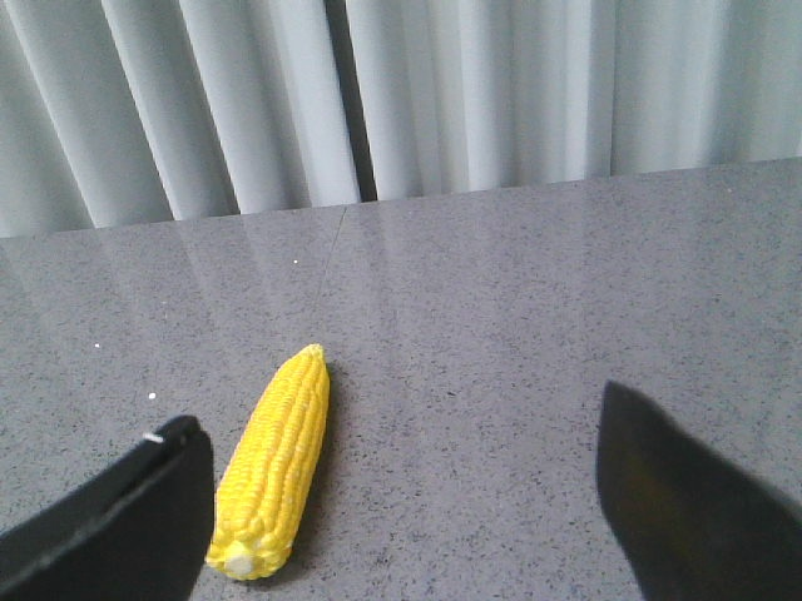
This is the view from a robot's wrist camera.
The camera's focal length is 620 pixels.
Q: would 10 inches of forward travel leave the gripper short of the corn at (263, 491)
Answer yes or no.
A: No
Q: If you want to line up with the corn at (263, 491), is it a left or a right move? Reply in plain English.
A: To line up with the corn at (263, 491), the gripper must shift left.
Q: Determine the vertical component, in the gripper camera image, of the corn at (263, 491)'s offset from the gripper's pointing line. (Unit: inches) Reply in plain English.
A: The end-effector-frame vertical offset from the gripper line to the corn at (263, 491) comes out to 5.6 inches down.
